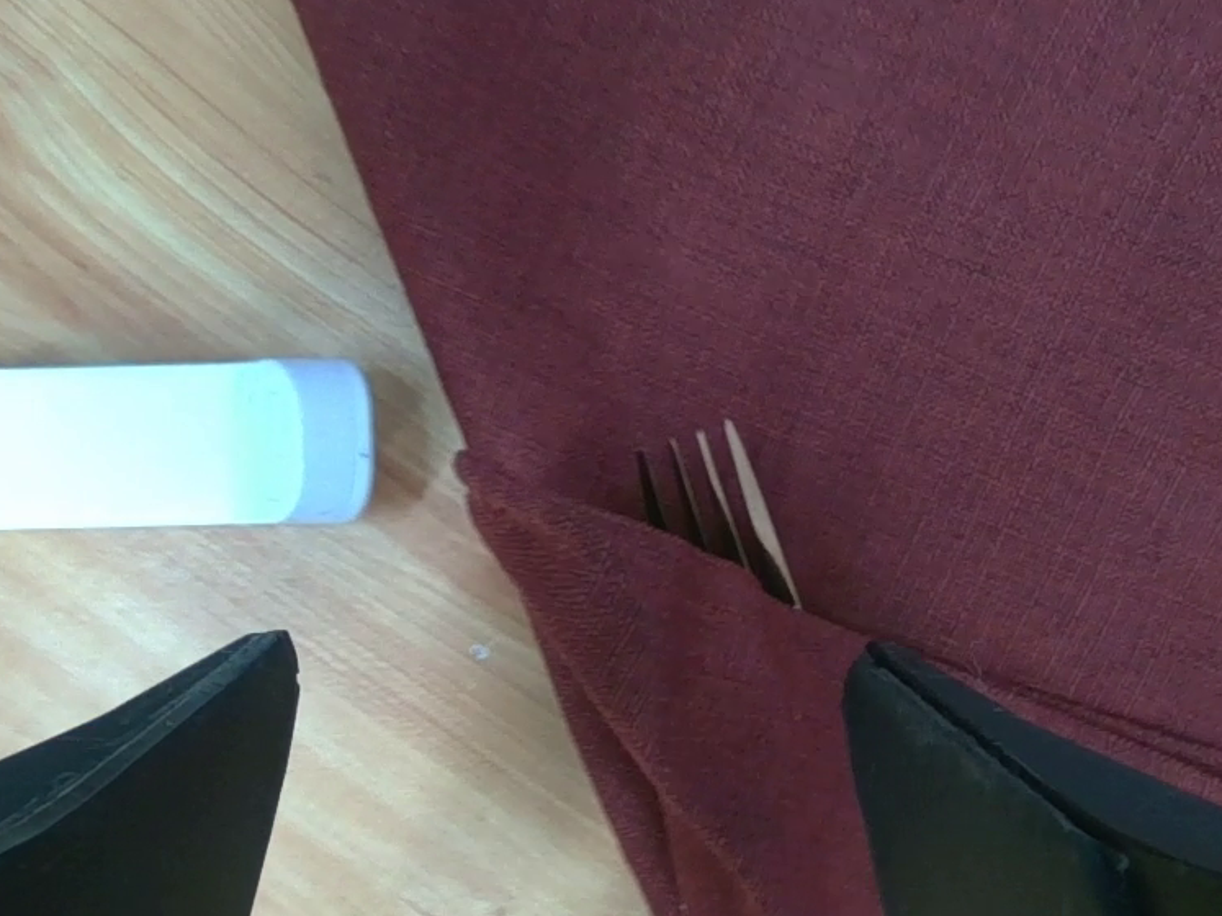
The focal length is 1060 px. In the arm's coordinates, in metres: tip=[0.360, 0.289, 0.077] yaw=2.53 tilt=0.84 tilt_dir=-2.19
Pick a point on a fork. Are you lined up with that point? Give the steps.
Fork: at (720, 499)
Where the gripper would land if lowered vertically: (566, 619)
Gap right in the image ≈ 0.030 m
Gap up in the image ≈ 0.022 m
Image right, in the arm's axes = (cos(yaw), sin(yaw)) = (cos(2.53), sin(2.53)) = (-0.819, 0.574)
Image up, in the arm's axes = (-sin(yaw), cos(yaw)) = (-0.574, -0.819)
Move = gap right · image right + gap up · image up = 0.030 · (-0.819, 0.574) + 0.022 · (-0.574, -0.819) = (-0.037, -0.001) m
New position = tip + move = (0.360, 0.289) + (-0.037, -0.001) = (0.323, 0.288) m
Distance to move = √((-0.037)² + (-0.001)²) = 0.037 m
Lined up (within 0.02 m)? 0.037 ≥ 0.02, so no
